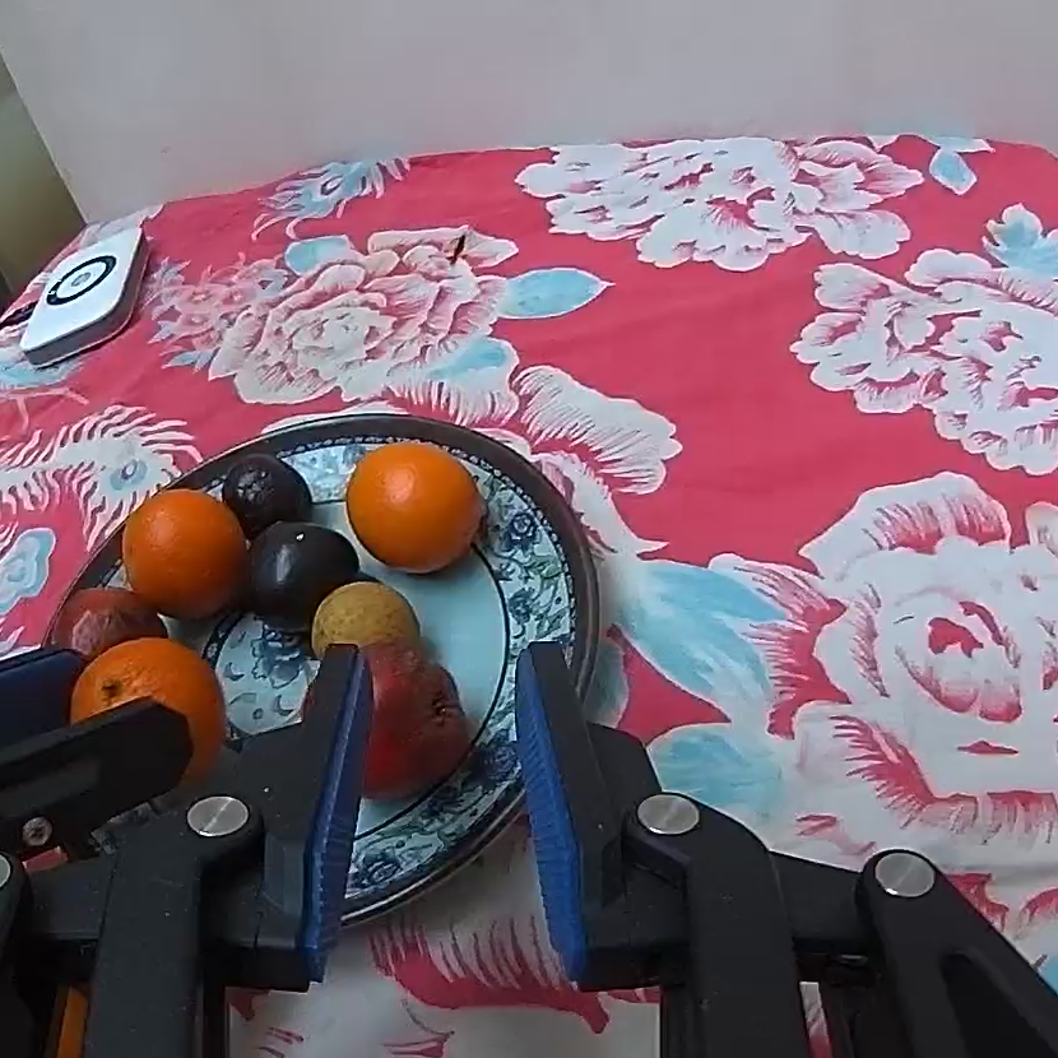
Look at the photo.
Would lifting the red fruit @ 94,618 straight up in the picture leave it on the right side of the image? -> no
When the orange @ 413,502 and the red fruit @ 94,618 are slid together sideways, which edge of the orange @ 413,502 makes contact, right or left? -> left
